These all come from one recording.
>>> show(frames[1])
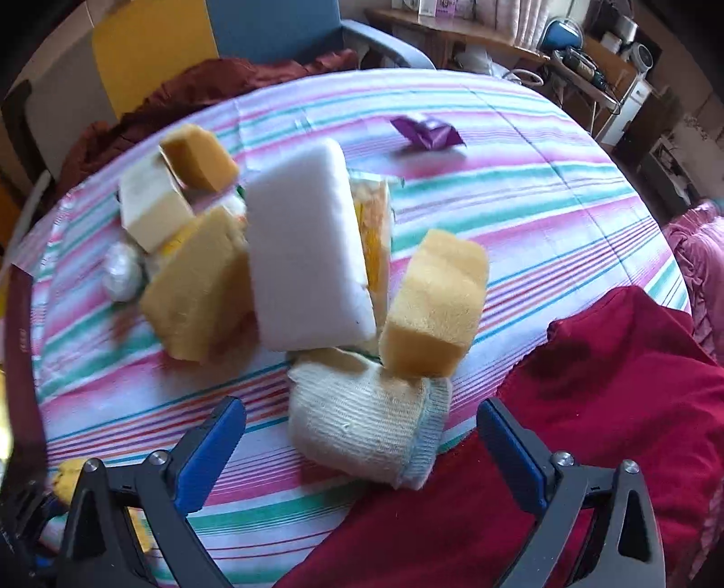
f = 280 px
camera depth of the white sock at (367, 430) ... 10.7 cm
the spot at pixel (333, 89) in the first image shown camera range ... 27.3 cm
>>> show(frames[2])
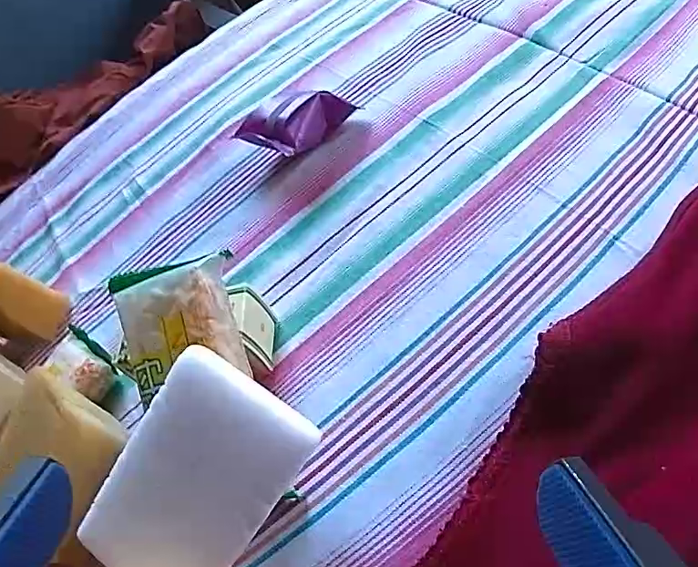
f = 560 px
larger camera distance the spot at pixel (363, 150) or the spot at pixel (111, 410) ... the spot at pixel (363, 150)
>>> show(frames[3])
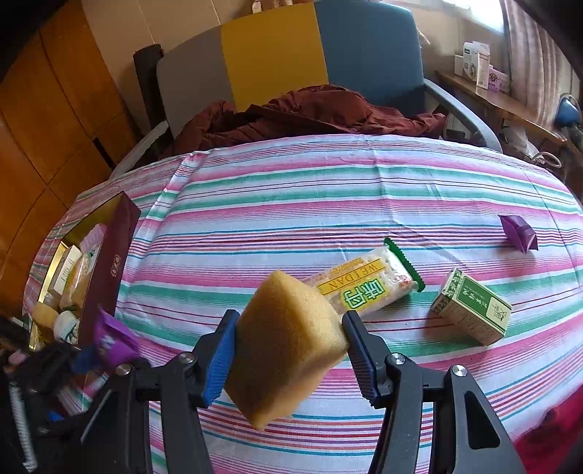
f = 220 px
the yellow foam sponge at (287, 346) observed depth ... 8.7 cm
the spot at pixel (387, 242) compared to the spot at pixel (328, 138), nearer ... the spot at pixel (387, 242)
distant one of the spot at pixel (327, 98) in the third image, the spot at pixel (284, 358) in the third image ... the spot at pixel (327, 98) in the third image
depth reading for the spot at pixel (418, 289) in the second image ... 24.9 cm
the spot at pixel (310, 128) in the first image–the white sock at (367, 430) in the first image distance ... 28.3 cm
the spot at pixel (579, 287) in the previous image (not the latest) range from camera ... 22.1 cm
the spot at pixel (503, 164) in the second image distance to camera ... 27.4 cm
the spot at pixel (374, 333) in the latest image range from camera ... 16.2 cm
